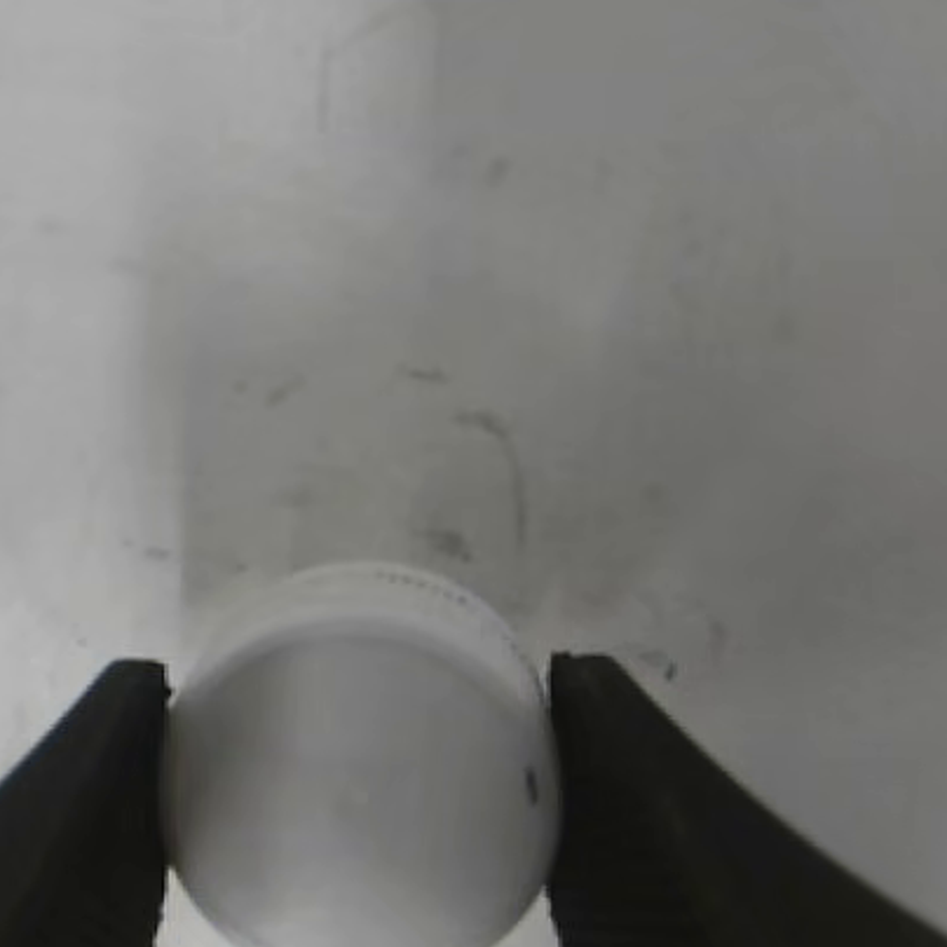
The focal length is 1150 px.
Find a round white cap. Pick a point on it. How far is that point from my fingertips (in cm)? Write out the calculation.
Where the fingertips would meet: pixel (362, 744), depth ~ 12.1 cm
Round white cap: pixel (362, 774), depth ~ 10.8 cm
Ahead = object depth - fingertip depth = 10.8 - 12.1 = -1.3 cm
Right of the fingertips ~ 0.0 cm
Down from the fingertips ~ 0.0 cm
Distance = sqrt(ahead**2 + right**2 + down**2) = sqrt((-1.3)**2 + 0.0**2 + 0.0**2) = 1.3 cm
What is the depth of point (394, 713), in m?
0.11
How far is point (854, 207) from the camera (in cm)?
11.7
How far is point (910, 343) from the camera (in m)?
0.12
